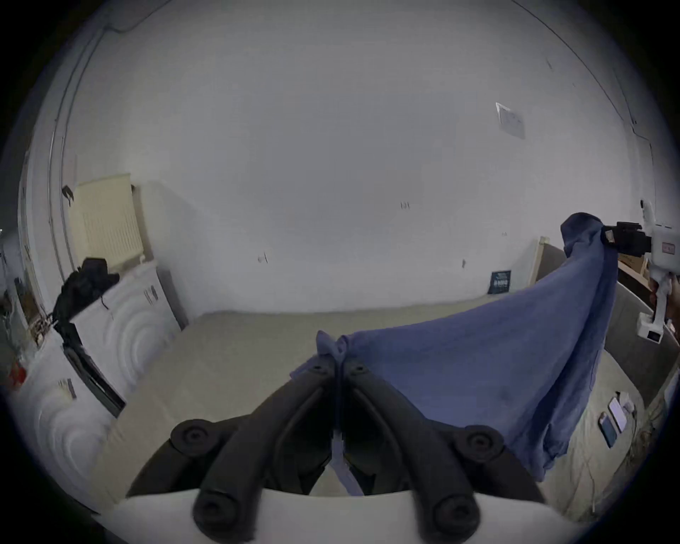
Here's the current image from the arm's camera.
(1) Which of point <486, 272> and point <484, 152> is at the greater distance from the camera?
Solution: point <486, 272>
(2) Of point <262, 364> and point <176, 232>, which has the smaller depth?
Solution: point <262, 364>
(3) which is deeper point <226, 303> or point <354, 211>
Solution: point <226, 303>
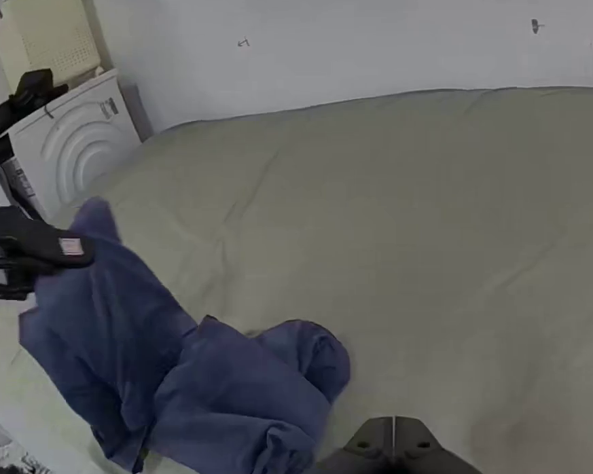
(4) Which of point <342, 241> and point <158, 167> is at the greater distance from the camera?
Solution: point <158, 167>
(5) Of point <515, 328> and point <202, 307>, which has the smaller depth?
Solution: point <515, 328>
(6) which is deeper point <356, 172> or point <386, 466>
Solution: point <356, 172>
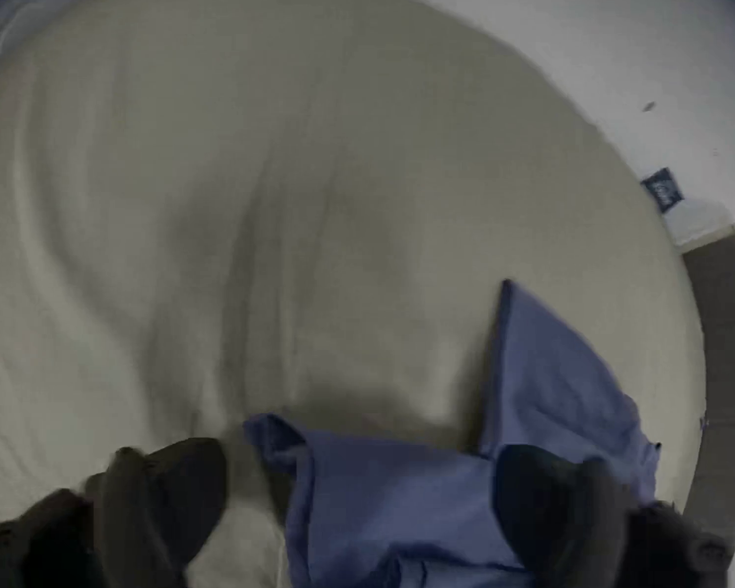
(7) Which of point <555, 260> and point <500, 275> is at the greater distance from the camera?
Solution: point <555, 260>
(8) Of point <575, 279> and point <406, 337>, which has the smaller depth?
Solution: point <406, 337>
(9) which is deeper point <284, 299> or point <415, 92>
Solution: point <415, 92>
